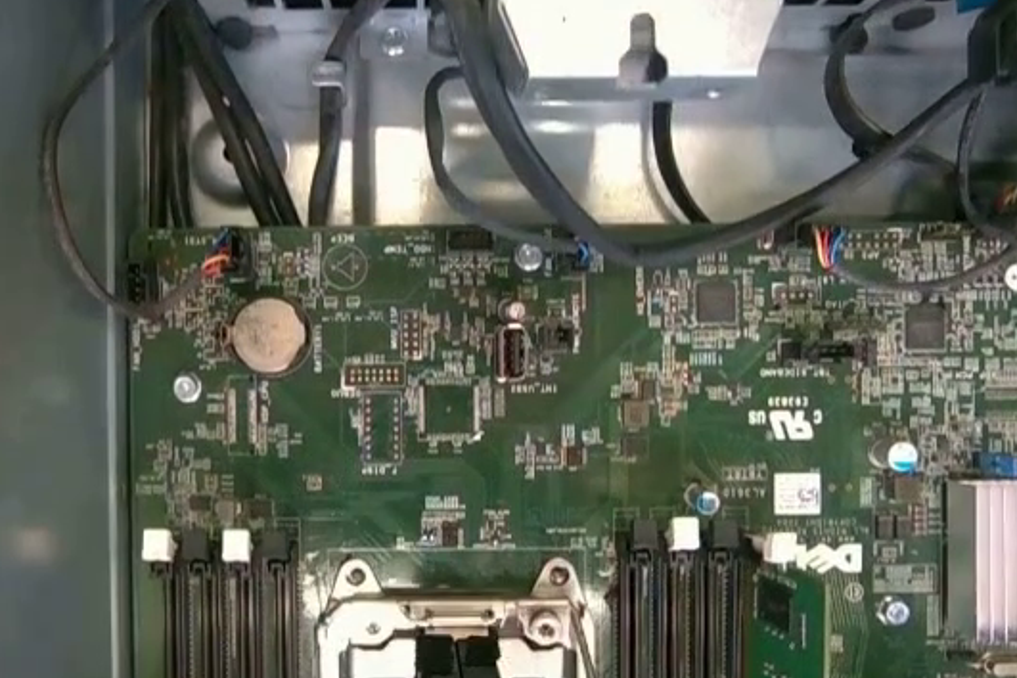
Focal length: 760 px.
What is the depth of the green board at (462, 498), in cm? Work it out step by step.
Real size ~ 22.4 cm
Opposite edges: (135, 482), (942, 523)
Size in pixels = sqrt((942 - 135)**2 + (523 - 482)**2) = 808 px
Distance from the camera = focal length * real size / size in pixels = 760 * 22.4 / 808 = 21.1 cm
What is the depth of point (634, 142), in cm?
22.1
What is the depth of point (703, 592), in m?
0.20
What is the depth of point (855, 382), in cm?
20.8
